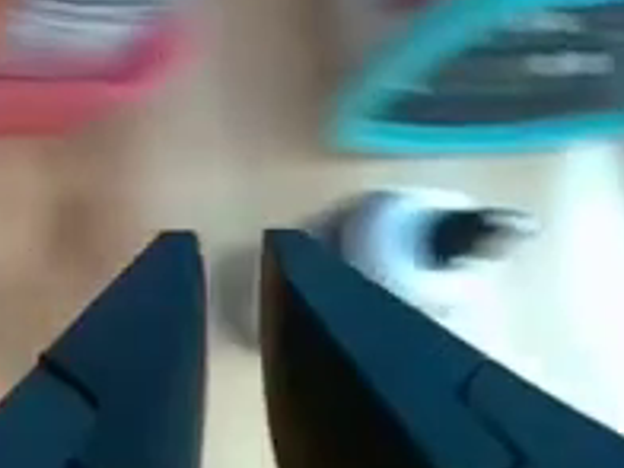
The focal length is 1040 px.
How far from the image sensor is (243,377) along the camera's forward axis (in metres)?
0.326

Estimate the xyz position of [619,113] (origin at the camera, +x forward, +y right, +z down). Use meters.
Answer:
(0.391, 0.109, -0.045)

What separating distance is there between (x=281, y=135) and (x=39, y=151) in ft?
0.273

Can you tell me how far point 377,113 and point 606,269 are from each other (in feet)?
0.384

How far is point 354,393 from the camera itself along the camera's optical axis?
78 mm

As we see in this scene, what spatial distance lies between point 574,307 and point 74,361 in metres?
0.335

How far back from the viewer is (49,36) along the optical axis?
23.7 centimetres

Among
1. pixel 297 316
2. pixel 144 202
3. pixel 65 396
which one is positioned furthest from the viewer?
pixel 144 202

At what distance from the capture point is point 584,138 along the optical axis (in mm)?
396

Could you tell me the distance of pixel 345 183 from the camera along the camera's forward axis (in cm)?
35.7

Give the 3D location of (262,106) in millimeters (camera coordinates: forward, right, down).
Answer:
(348, -17, -43)

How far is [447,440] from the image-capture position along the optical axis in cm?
6.7

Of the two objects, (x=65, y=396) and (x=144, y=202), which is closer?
(x=65, y=396)

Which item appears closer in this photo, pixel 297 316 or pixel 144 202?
pixel 297 316

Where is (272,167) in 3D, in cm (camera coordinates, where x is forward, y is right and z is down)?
(34.5, -1.4, -2.3)

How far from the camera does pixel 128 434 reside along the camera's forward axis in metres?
0.065

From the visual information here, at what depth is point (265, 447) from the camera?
0.325 metres

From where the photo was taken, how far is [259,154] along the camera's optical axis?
0.344 metres

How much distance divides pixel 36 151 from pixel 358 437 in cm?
24.9

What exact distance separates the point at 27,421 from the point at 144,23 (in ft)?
0.602

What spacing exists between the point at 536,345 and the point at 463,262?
5.66 inches

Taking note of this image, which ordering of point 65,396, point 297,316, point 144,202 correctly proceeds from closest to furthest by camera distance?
point 65,396 < point 297,316 < point 144,202
